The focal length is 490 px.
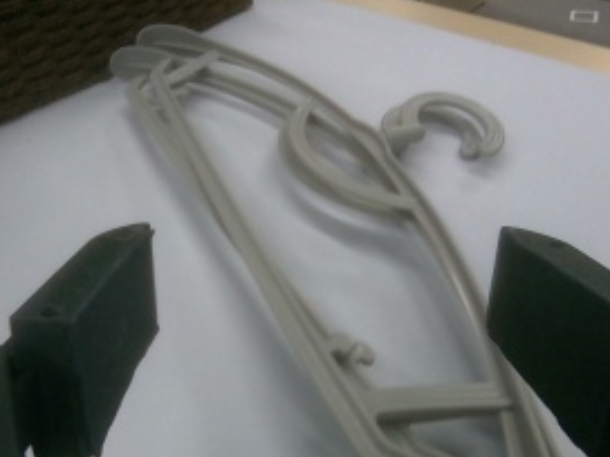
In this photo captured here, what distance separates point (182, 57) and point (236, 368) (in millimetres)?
270

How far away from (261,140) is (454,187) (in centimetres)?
12.9

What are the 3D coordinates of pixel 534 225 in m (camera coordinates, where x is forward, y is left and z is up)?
(0.270, -0.123, 0.002)

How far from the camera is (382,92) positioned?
1.211ft

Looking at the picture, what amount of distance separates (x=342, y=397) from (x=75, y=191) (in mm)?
222

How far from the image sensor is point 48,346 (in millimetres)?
64

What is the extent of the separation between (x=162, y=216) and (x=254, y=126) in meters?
0.102

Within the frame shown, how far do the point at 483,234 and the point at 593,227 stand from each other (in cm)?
5.9

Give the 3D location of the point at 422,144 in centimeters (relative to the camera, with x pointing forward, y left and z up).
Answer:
(32.3, -7.6, 5.5)

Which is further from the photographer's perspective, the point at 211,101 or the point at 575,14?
the point at 575,14

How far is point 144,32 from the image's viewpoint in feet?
1.244

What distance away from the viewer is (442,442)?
0.190 metres

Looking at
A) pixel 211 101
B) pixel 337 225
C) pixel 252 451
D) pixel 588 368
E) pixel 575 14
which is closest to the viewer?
pixel 588 368

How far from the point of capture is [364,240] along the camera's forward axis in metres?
0.263

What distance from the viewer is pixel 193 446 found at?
0.189 m

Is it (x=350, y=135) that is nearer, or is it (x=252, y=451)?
(x=252, y=451)

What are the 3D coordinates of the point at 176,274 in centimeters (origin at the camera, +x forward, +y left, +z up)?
(24.9, 6.7, -2.4)

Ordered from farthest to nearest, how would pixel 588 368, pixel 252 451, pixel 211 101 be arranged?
pixel 211 101
pixel 252 451
pixel 588 368

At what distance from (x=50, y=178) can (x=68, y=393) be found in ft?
0.926

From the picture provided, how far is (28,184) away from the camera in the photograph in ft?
0.996

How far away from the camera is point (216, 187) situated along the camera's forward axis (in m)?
0.252

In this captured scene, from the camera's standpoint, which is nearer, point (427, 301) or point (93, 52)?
point (427, 301)

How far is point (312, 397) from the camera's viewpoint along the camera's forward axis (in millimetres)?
203
